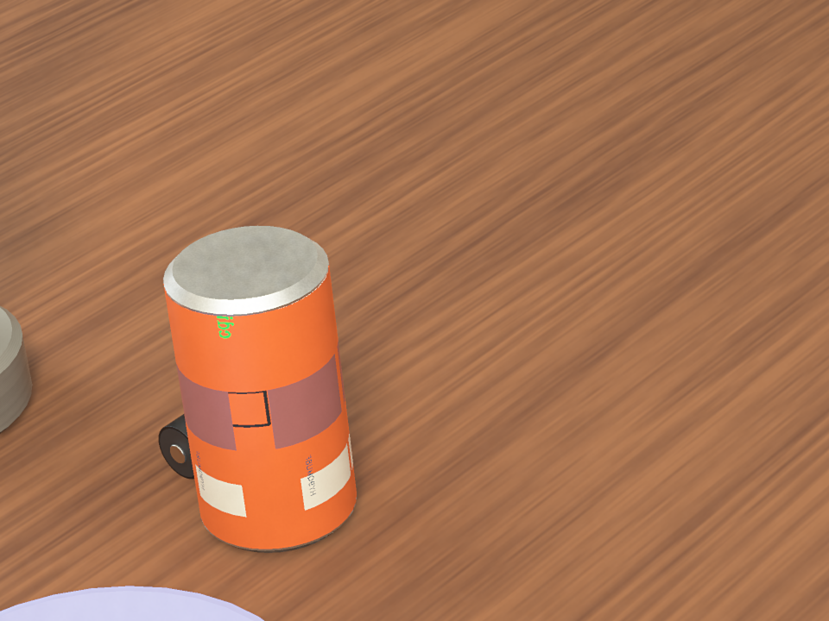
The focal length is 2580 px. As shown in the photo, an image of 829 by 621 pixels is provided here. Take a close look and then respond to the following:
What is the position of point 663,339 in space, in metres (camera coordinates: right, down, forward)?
(0.113, 0.013, 1.176)

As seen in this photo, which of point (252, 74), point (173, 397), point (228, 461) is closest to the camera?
point (228, 461)

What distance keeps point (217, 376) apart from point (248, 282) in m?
0.040

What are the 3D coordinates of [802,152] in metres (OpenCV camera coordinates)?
(0.198, -0.081, 1.316)

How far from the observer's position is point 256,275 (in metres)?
1.013

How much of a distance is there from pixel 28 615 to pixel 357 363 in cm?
23.5

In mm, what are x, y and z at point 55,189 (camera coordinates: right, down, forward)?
(-188, -64, 1352)

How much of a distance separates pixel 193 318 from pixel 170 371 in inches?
7.34

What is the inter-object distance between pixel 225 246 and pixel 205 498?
0.107m

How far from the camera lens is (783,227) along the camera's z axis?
4.110ft

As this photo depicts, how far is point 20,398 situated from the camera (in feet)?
3.805

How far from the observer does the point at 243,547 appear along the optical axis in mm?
1058

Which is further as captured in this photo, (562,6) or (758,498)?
(562,6)

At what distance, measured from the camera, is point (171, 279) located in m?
1.018

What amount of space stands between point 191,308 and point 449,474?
15.6cm

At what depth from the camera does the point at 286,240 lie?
1035 millimetres

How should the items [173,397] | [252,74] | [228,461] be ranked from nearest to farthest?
[228,461] < [173,397] < [252,74]

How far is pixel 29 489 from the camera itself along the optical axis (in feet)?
3.663

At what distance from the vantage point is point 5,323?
117.0 cm

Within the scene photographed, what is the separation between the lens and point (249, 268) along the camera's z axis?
1.018m

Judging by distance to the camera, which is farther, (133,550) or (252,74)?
(252,74)

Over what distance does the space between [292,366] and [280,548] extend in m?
0.086
